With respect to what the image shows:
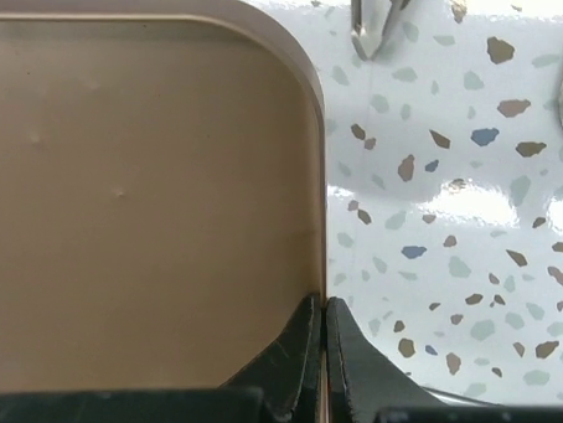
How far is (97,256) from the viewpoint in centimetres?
16.2

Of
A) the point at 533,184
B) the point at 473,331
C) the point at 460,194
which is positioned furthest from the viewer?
the point at 473,331

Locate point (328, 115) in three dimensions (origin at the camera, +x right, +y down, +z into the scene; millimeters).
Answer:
(36, -73, 380)

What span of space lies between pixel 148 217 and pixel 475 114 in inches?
10.37

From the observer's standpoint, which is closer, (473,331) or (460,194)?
(460,194)

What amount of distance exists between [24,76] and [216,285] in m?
0.078

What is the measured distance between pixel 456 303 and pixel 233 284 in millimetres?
273

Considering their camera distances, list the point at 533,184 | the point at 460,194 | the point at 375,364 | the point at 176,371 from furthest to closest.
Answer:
the point at 460,194, the point at 533,184, the point at 176,371, the point at 375,364

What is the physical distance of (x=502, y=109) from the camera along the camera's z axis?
0.327 meters

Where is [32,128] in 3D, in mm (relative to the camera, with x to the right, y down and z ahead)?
(-70, -23, 146)

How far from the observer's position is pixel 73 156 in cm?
14.7

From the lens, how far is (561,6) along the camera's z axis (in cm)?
29.9

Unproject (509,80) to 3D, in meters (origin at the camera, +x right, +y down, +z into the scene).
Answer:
(0.153, -0.089, 0.321)

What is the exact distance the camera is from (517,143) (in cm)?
32.8

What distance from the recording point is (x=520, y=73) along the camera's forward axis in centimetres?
31.7

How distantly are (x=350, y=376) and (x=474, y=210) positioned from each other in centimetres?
30.0

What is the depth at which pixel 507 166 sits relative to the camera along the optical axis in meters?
0.335

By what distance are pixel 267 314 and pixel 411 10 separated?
10.35 inches

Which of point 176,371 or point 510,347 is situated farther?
point 510,347

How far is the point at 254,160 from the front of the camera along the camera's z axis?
0.135m

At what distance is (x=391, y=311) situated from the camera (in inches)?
15.75

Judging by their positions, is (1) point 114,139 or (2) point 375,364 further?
(1) point 114,139

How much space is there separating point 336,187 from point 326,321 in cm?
27.7
